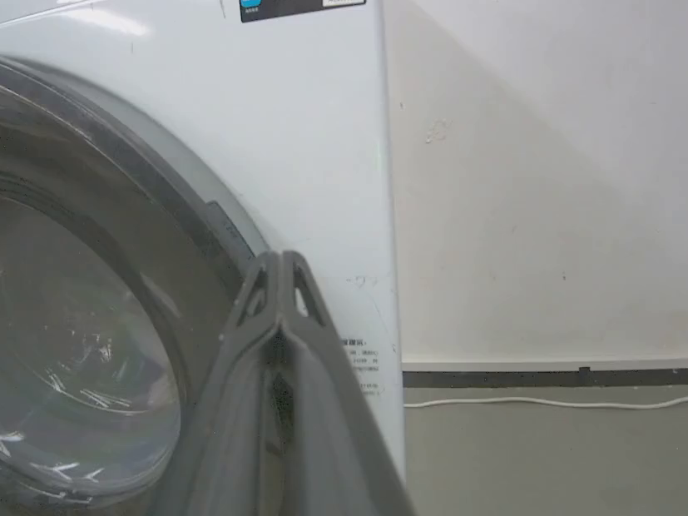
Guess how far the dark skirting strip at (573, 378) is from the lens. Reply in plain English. The camera is separated from the dark skirting strip at (573, 378) by 91.4 centimetres.
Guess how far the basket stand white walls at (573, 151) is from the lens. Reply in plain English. The camera is separated from the basket stand white walls at (573, 151) by 75.4 centimetres.
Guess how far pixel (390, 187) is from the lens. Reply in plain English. The camera is separated from pixel (390, 187) by 23.8 centimetres.
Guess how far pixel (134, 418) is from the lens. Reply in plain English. The camera is separated from pixel (134, 418) by 36.6 centimetres.
